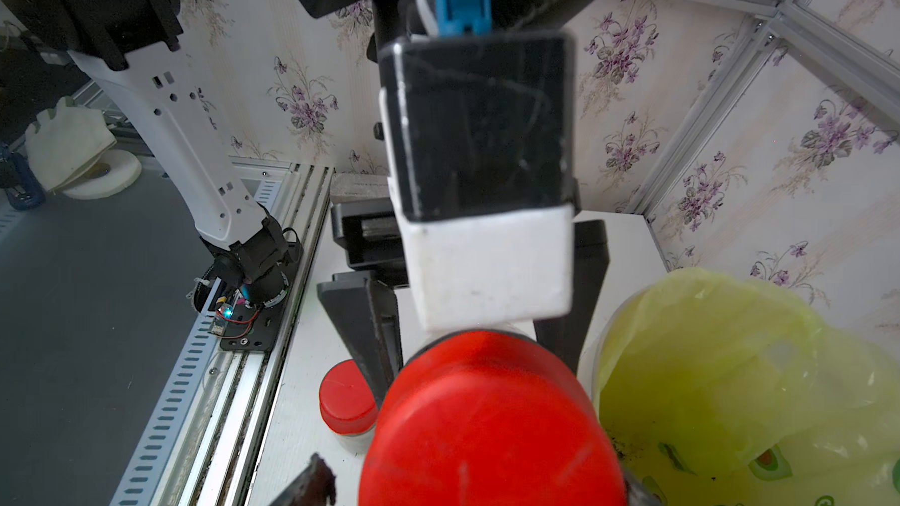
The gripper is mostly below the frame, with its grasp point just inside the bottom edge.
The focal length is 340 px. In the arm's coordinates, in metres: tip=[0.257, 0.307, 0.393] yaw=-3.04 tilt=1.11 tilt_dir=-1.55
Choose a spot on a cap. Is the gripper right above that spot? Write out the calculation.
Cap: at (492, 478)
Where the gripper would land: (464, 485)
Gap right in the image ~ 0.001 m
Gap up in the image ~ -0.003 m
Image right, in the arm's axes = (cos(yaw), sin(yaw)) = (cos(-3.04), sin(-3.04)) = (-0.995, -0.101)
Image up, in the arm's axes = (-sin(yaw), cos(yaw)) = (0.101, -0.995)
Move = gap right * image right + gap up * image up = 0.001 * (-0.995, -0.101) + (-0.003) * (0.101, -0.995) = (-0.001, 0.003) m
Goal = tip + move = (0.257, 0.307) + (-0.001, 0.003) = (0.256, 0.310) m
Distance to move = sqrt((-0.001)**2 + 0.003**2) = 0.003 m
Lined up (within 0.02 m)? 0.003 < 0.02, so yes
